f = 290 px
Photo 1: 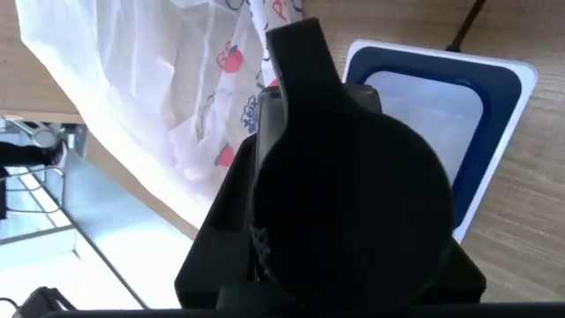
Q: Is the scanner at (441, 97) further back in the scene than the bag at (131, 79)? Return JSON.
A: {"estimate": false}
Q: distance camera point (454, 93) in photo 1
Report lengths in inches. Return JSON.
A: {"estimate_in": 5.4}
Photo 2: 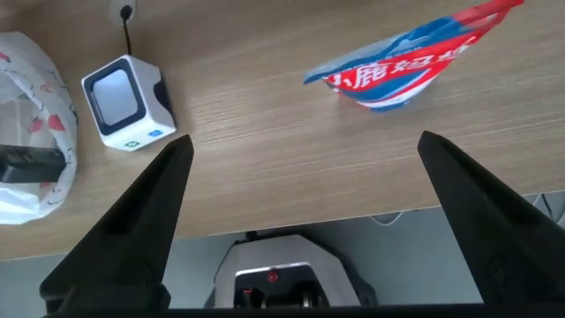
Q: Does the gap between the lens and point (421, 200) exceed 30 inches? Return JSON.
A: {"estimate": false}
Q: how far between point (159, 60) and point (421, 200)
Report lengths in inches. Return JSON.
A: {"estimate_in": 16.9}
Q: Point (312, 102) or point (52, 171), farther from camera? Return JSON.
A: {"estimate": "point (52, 171)"}
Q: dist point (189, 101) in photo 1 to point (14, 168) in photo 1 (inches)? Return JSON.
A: {"estimate_in": 122.8}
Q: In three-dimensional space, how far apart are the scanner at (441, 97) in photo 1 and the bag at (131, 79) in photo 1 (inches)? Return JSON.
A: {"estimate_in": 12.9}
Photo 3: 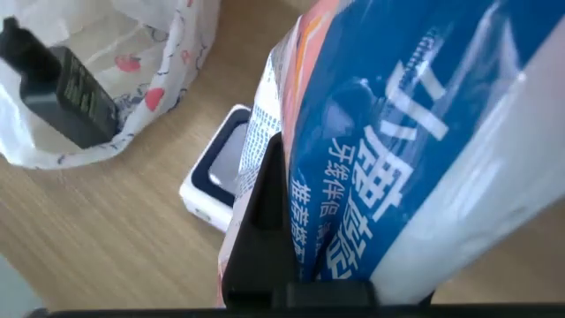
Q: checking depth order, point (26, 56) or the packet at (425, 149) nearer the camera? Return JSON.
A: {"estimate": "packet at (425, 149)"}
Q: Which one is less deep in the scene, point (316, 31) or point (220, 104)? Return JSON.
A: {"estimate": "point (316, 31)"}
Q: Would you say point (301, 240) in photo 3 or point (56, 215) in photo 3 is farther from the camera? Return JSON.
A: {"estimate": "point (56, 215) in photo 3"}
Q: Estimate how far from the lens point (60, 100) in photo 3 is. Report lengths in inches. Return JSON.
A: {"estimate_in": 10.1}
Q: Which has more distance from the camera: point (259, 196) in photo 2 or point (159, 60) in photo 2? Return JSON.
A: {"estimate": "point (159, 60) in photo 2"}
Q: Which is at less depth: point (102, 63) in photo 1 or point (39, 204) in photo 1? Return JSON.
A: {"estimate": "point (102, 63) in photo 1"}
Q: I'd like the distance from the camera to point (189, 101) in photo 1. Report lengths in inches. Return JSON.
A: {"estimate_in": 14.2}
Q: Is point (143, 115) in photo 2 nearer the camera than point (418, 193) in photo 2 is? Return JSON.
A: {"estimate": false}
